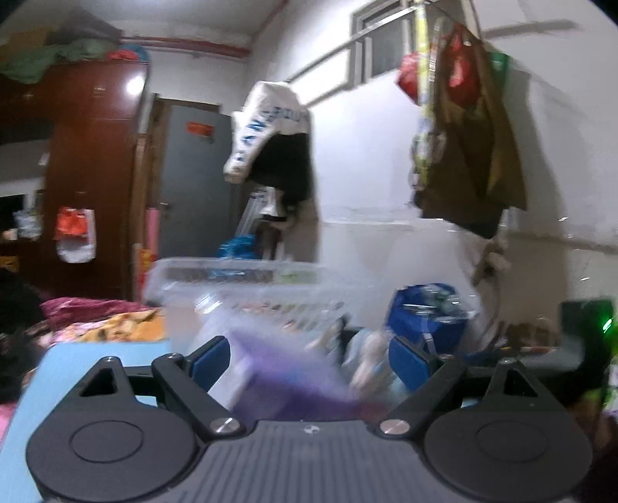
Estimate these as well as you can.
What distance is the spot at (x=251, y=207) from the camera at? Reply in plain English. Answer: 2040 millimeters, roughly.
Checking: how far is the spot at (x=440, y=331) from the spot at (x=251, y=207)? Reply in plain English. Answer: They're about 1672 millimeters apart.
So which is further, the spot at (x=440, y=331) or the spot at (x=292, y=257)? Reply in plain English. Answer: The spot at (x=292, y=257) is deeper.
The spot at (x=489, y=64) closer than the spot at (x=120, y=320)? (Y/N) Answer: Y
